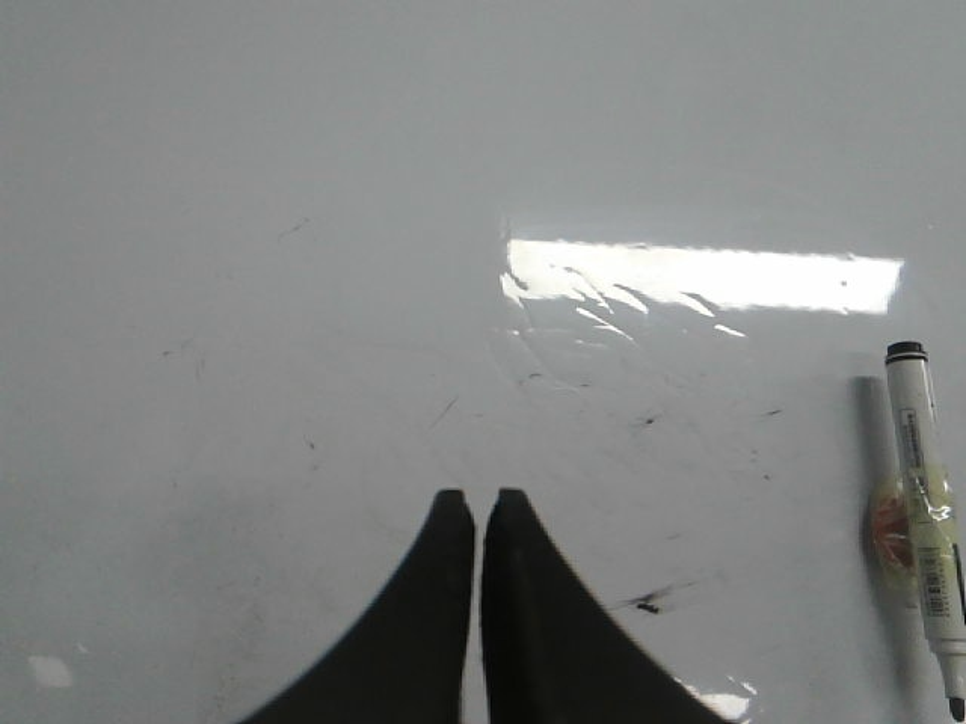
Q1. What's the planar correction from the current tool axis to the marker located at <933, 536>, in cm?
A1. right 16.9 cm, down 9.7 cm

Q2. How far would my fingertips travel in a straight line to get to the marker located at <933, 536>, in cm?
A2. 23.7 cm

